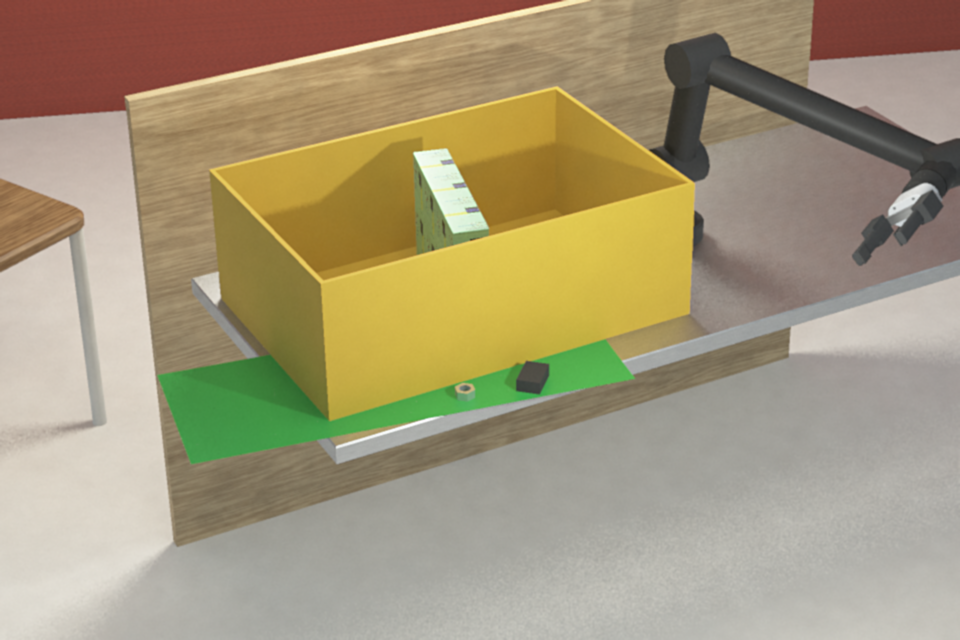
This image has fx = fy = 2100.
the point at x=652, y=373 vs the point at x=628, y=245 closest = point at x=628, y=245
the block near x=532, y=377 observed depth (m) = 2.99
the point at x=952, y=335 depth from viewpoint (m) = 4.36
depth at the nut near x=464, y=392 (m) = 2.97
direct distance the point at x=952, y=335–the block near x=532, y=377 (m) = 1.64
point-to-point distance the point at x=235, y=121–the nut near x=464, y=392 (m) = 0.73
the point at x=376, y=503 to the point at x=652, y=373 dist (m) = 0.63
